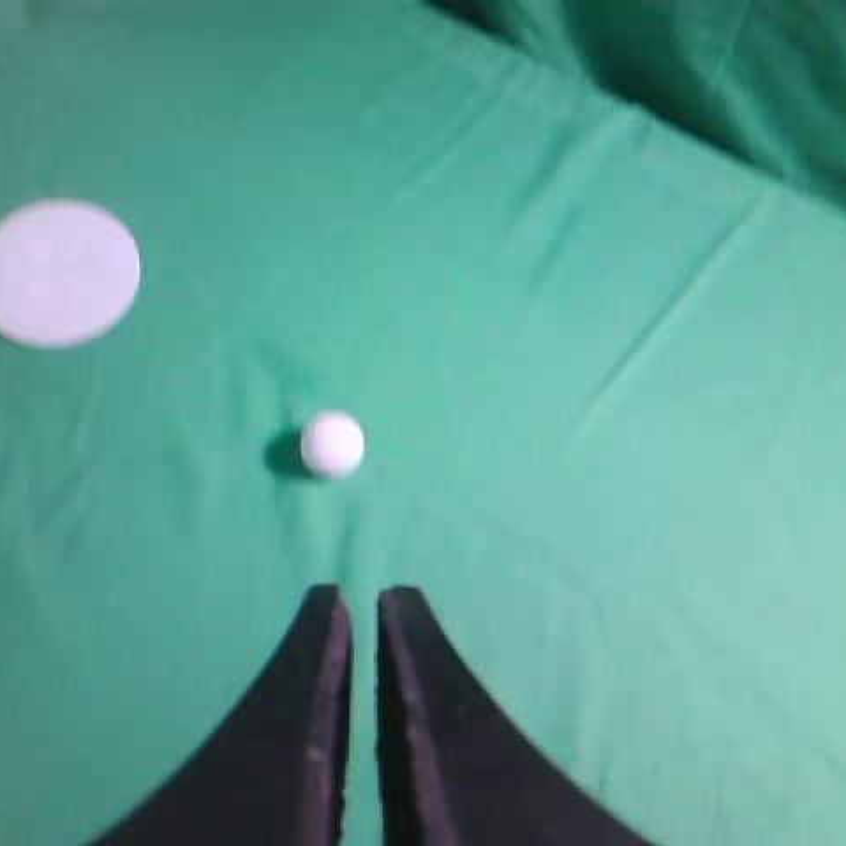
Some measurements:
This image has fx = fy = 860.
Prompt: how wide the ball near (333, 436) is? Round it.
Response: approximately 4 cm

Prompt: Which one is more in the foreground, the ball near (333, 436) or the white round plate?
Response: the ball

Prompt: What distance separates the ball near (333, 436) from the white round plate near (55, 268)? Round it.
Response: approximately 27 cm

